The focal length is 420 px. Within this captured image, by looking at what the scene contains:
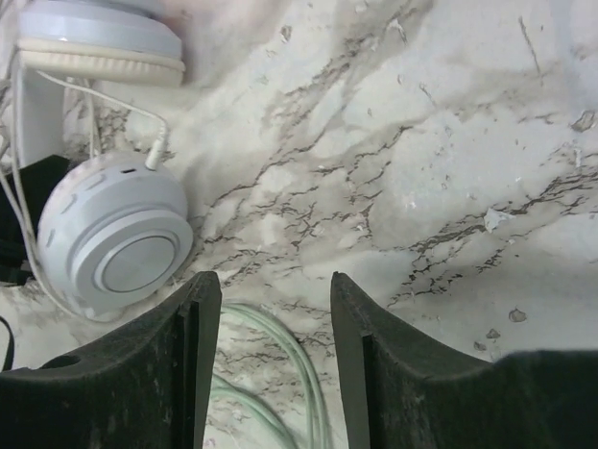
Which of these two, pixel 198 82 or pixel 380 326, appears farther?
pixel 198 82

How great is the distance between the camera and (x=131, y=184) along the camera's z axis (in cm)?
20.4

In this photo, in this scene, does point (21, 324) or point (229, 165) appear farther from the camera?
point (21, 324)

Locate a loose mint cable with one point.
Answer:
(301, 366)

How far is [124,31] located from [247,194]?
0.102 meters

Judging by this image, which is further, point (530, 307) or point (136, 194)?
point (136, 194)

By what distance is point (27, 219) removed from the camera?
278 millimetres

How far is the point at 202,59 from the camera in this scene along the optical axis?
0.803ft

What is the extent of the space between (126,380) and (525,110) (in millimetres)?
157

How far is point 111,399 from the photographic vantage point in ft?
0.194

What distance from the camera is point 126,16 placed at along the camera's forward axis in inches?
8.05

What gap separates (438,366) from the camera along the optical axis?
6.8 centimetres

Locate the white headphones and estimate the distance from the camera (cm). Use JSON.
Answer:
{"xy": [119, 246], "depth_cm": 20.7}

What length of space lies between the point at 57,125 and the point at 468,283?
327 millimetres

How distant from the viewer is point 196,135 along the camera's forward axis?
251mm

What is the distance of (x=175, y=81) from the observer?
0.786 ft

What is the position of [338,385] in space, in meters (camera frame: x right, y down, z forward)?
(0.019, 0.079, 0.203)

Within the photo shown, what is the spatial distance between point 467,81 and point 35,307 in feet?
1.337

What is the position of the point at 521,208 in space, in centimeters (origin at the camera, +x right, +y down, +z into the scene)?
(8.2, -0.6, 15.6)
